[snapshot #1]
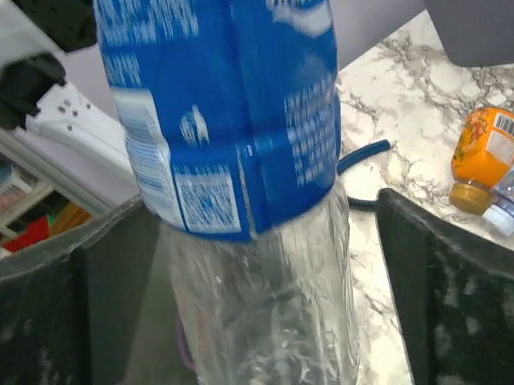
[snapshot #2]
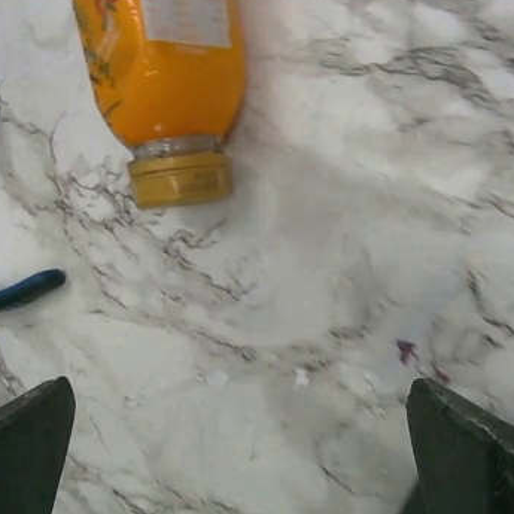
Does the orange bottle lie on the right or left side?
left
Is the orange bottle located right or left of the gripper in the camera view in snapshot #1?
right
